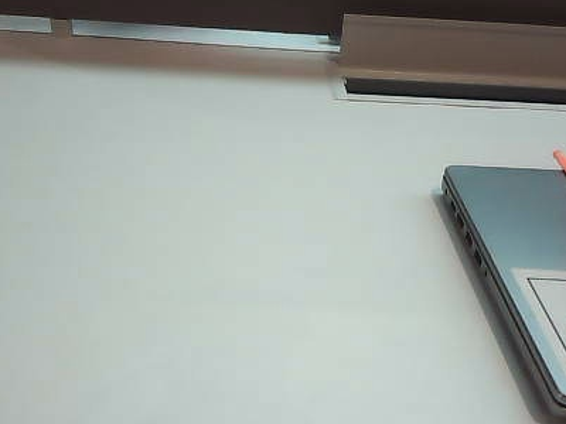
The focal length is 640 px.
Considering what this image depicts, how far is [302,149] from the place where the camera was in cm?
52.7

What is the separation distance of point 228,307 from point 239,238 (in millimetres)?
70

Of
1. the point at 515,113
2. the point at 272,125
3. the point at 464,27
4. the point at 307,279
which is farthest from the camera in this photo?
the point at 464,27

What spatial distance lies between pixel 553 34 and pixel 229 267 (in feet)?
1.712

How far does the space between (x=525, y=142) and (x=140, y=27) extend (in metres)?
0.463

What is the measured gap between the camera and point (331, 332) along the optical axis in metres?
0.332

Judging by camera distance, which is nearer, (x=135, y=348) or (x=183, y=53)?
(x=135, y=348)

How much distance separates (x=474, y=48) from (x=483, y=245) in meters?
0.405

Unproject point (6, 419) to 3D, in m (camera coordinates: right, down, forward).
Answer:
(-0.118, 0.088, 0.268)

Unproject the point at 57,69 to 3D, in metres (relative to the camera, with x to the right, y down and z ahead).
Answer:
(-0.225, -0.141, 0.646)

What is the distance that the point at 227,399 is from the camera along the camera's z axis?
0.287 m

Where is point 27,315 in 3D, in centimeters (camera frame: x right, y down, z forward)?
(-13.1, 5.3, 32.6)

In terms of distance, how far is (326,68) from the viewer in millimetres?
710

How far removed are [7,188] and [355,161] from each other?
258mm

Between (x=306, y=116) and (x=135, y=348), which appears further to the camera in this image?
(x=306, y=116)

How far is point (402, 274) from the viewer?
0.381 meters

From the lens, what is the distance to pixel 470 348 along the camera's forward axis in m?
0.329

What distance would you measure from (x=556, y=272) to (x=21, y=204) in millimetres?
331

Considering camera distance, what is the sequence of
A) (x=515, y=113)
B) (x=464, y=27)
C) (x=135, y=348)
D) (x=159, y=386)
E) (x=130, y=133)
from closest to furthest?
(x=159, y=386), (x=135, y=348), (x=130, y=133), (x=515, y=113), (x=464, y=27)

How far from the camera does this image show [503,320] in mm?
351

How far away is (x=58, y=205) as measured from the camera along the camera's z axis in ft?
1.385

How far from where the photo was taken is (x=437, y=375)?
31.0 centimetres

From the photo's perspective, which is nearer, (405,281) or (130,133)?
(405,281)
